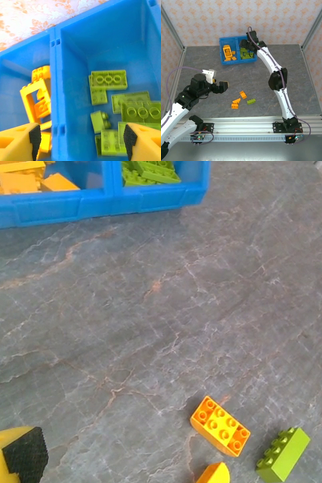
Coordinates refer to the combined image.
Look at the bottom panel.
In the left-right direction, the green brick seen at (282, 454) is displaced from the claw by 9.0 cm to the right.
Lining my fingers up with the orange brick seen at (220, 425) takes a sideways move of 2.3 cm to the right.
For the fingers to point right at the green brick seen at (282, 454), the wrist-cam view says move down.
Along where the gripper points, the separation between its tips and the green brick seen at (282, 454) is 17.2 cm.
